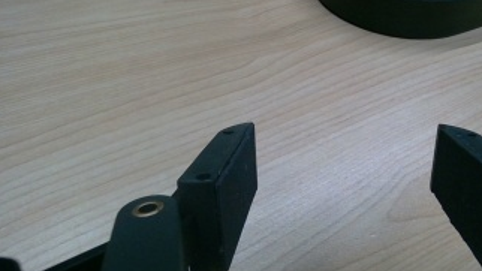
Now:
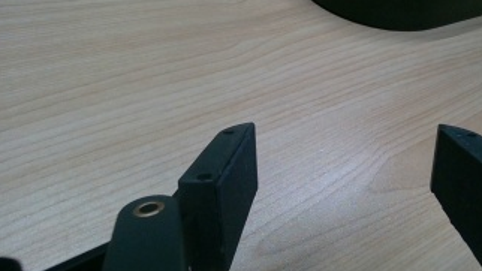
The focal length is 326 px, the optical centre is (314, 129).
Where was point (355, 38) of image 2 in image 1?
[373, 49]
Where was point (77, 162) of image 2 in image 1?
[95, 192]
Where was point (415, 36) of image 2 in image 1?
[437, 44]
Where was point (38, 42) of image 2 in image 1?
[60, 68]
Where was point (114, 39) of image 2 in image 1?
[131, 62]
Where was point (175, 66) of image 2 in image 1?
[191, 88]
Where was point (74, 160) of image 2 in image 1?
[92, 191]
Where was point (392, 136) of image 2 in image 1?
[413, 158]
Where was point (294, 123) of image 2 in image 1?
[309, 146]
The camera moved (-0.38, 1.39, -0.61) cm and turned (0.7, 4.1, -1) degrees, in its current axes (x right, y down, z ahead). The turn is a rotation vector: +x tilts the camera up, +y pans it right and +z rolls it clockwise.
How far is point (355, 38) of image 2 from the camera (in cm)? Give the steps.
In image 1: (373, 49)
Lens distortion: small
Corrected for the turn = (373, 49) rotated by (-0.7, -4.1, 1) degrees = (350, 55)
Parallax in y = 55 - 38 = 17 px
Pixels from centre = 55 - 129 = -74 px
Depth = (focal length * move down - pixels from centre * move ahead) / parallax = (326 * 1.39 - (-74) * (-0.61)) / 17 = (453.14 - 45.14) / 17 = 408 / 17 = 24.0 cm
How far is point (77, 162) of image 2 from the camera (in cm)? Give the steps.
In image 1: (95, 192)
Lens distortion: small
Corrected for the turn = (95, 192) rotated by (-0.7, -4.1, 1) degrees = (58, 195)
Parallax in y = 195 - 162 = 33 px
Pixels from centre = 195 - 129 = 66 px
Depth = (focal length * move down - pixels from centre * move ahead) / parallax = (326 * 1.39 - 66 * (-0.61)) / 33 = (453.14 - (-40.26)) / 33 = 493.4 / 33 = 15.0 cm
